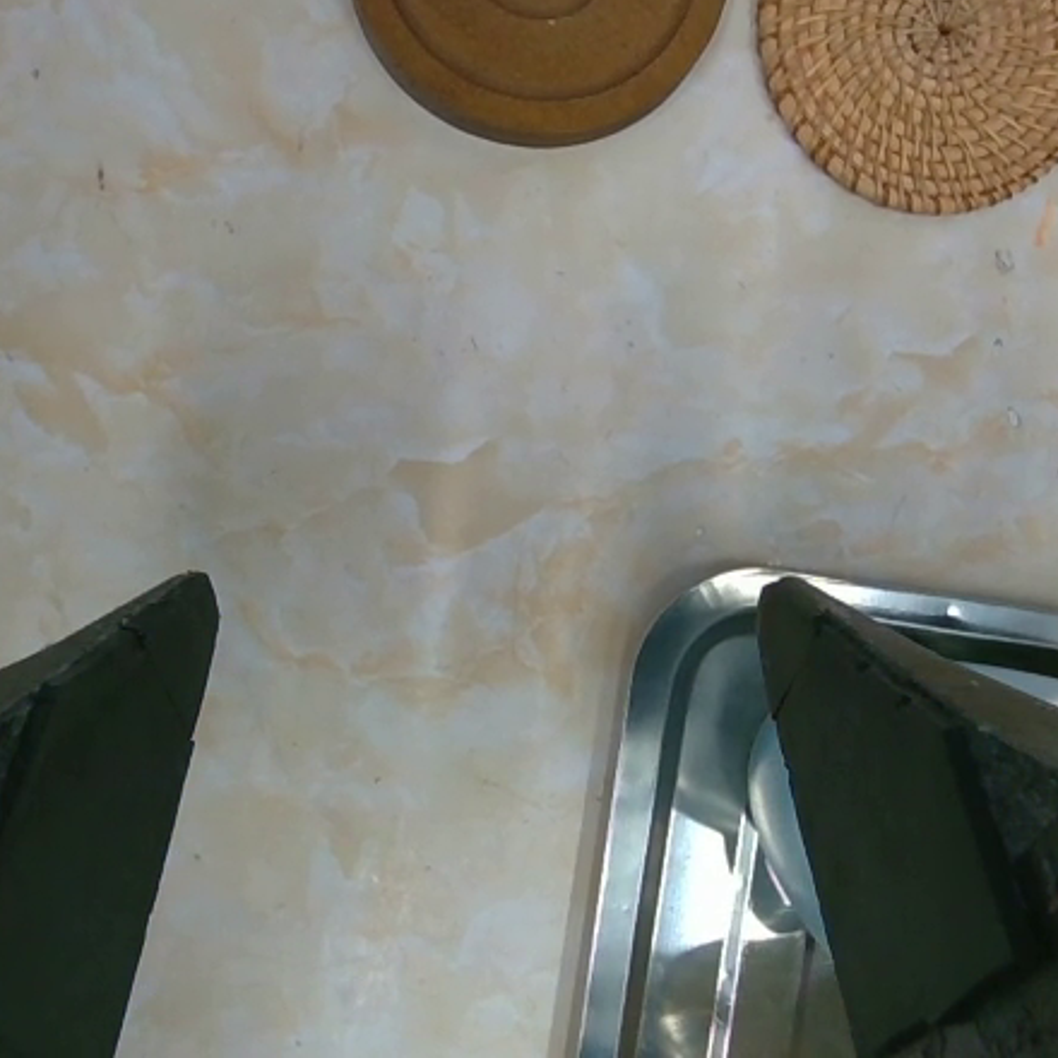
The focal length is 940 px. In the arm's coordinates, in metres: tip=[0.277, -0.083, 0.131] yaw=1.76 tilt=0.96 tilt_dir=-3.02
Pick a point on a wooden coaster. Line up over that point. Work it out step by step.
Wooden coaster: at (535, 22)
Spot straight below the gripper: (457, 587)
Error right in the image ≈ 0.021 m
Error up in the image ≈ 0.158 m
Image right, in the arm's axes = (cos(yaw), sin(yaw)) = (cos(1.76), sin(1.76)) = (-0.188, 0.982)
Image up, in the arm's axes = (-sin(yaw), cos(yaw)) = (-0.982, -0.188)
Move = error right · image right + error up · image up = 0.021 · (-0.188, 0.982) + 0.158 · (-0.982, -0.188) = (-0.159, -0.009) m
New position = tip + move = (0.277, -0.083) + (-0.159, -0.009) = (0.118, -0.092) m
Length of the move = √((-0.159)² + (-0.009)²) = 0.159 m
Lined up already (within 0.02 m)? 0.159 ≥ 0.02, so no
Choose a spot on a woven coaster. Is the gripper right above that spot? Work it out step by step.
Woven coaster: at (931, 34)
Spot straight below the gripper: (457, 587)
Error right in the image ≈ 0.140 m
Error up in the image ≈ 0.161 m
Image right, in the arm's axes = (cos(yaw), sin(yaw)) = (cos(1.76), sin(1.76)) = (-0.188, 0.982)
Image up, in the arm's axes = (-sin(yaw), cos(yaw)) = (-0.982, -0.188)
Move = error right · image right + error up · image up = 0.140 · (-0.188, 0.982) + 0.161 · (-0.982, -0.188) = (-0.184, 0.107) m
New position = tip + move = (0.277, -0.083) + (-0.184, 0.107) = (0.093, 0.024) m
Length of the move = √((-0.184)² + 0.107²) = 0.213 m
Lined up (within 0.02 m)? 0.213 ≥ 0.02, so no
